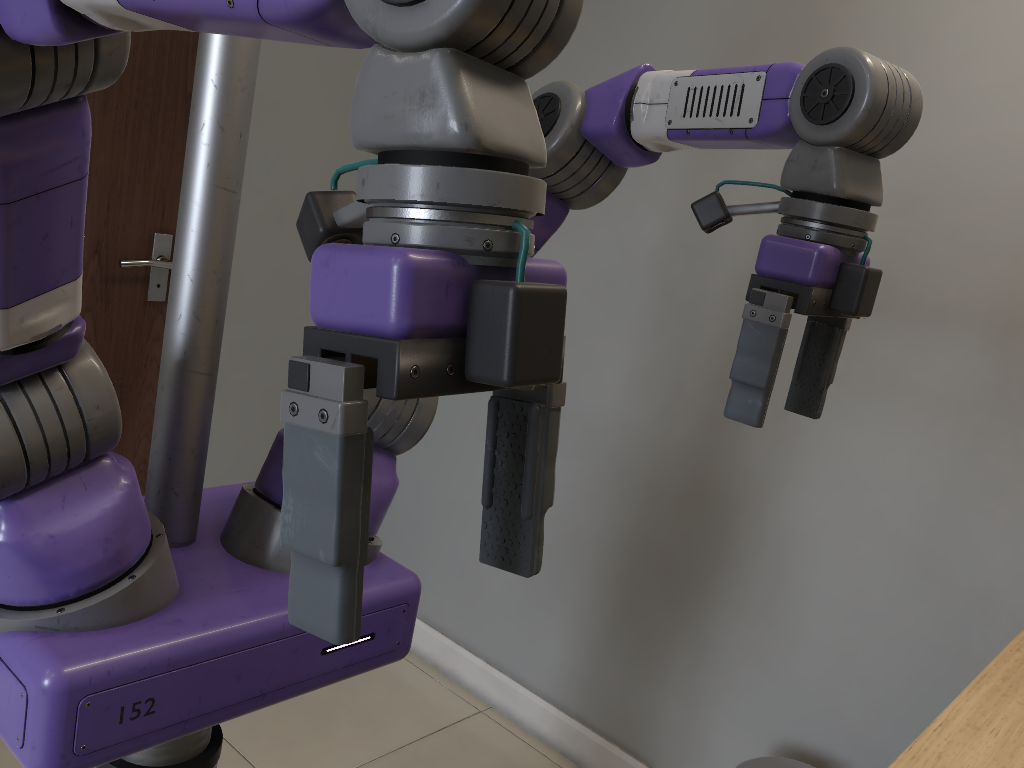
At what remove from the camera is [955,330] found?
1671 millimetres

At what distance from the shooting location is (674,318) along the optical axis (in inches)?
80.62

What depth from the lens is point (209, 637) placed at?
0.755m

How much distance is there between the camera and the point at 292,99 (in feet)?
7.047

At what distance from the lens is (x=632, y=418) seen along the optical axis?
6.982 ft

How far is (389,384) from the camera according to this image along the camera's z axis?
0.302 meters

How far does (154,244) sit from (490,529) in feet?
5.912

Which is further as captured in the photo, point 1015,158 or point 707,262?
point 707,262

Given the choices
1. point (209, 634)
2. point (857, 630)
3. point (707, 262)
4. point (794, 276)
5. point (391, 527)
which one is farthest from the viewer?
point (391, 527)

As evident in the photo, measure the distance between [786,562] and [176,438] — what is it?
1394mm

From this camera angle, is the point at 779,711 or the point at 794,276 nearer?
the point at 794,276

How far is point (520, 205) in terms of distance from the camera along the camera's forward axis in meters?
0.321

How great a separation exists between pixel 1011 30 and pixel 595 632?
1512mm

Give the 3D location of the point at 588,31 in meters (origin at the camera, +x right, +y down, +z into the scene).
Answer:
(0.180, -0.830, 2.173)

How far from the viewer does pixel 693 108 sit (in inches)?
29.22

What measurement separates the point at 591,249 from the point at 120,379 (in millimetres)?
1105

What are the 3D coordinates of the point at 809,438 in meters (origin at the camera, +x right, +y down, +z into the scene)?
(0.598, 0.110, 1.855)

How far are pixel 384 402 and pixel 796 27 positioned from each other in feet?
4.500

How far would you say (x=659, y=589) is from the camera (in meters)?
2.096

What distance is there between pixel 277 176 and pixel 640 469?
109.2cm

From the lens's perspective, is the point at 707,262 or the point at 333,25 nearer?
the point at 333,25

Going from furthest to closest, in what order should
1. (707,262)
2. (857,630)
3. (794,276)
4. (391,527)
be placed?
1. (391,527)
2. (707,262)
3. (857,630)
4. (794,276)

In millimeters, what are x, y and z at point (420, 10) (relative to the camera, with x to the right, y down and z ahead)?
(-30, -123, 303)
